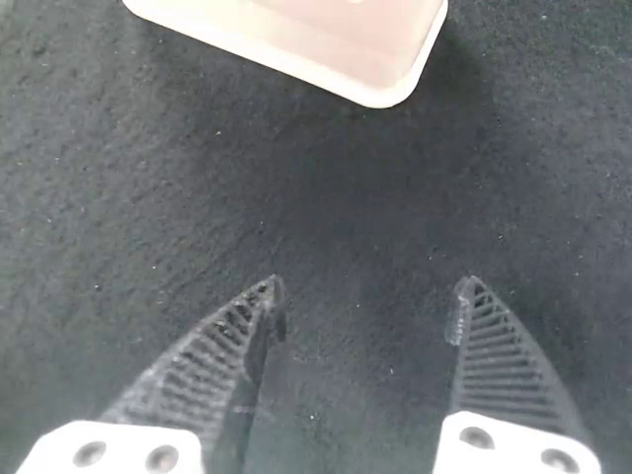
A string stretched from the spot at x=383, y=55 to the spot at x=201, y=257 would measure eleven centimetres.
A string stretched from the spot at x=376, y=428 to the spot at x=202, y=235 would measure ten centimetres.
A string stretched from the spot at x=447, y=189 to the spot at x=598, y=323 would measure eight centimetres.
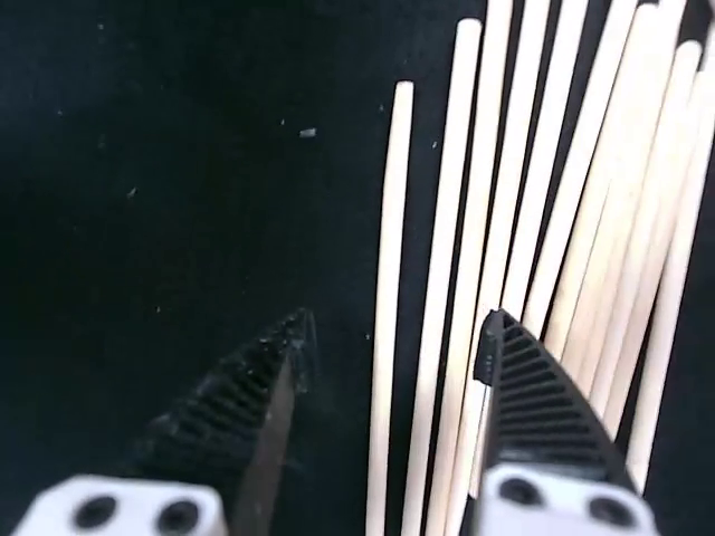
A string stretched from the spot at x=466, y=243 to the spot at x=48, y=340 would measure twelve centimetres.
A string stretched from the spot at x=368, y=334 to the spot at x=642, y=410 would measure nine centimetres.
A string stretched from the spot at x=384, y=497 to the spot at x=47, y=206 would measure thirteen centimetres.
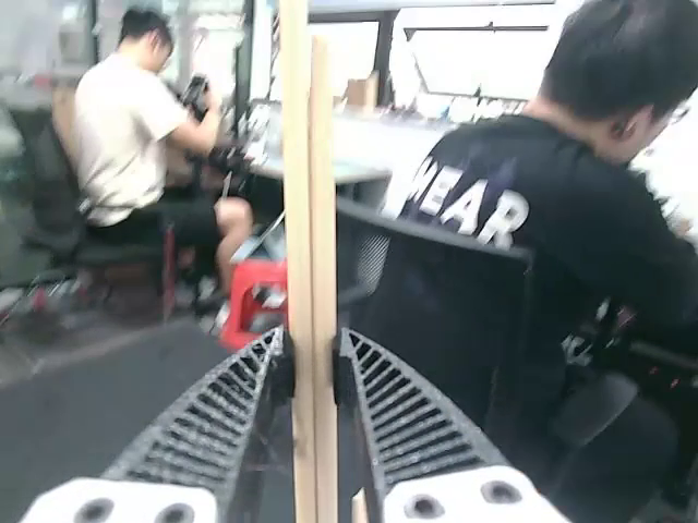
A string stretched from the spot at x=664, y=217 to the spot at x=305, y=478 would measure sixty-two centimetres.
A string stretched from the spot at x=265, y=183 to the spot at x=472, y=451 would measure one hundred ninety-nine centimetres.
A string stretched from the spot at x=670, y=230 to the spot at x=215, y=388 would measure sixty-six centimetres.
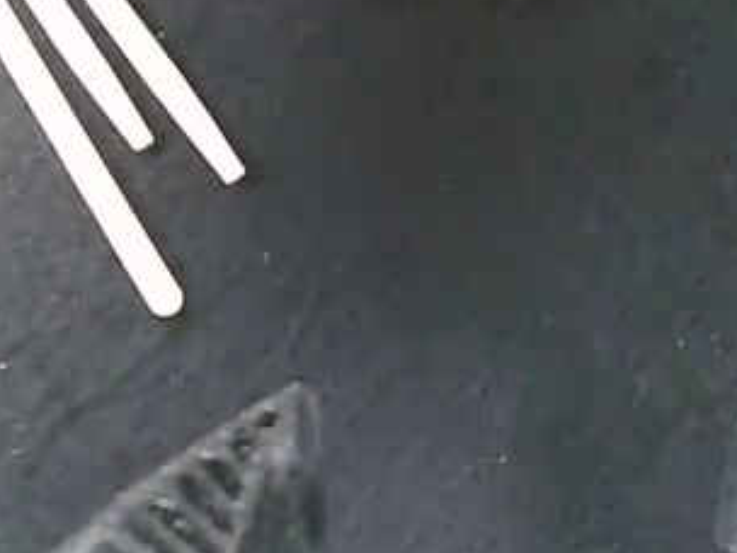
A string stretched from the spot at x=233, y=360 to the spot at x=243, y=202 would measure three centimetres.
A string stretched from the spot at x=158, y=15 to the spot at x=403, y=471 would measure nine centimetres.
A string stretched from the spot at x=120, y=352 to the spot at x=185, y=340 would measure one centimetre.
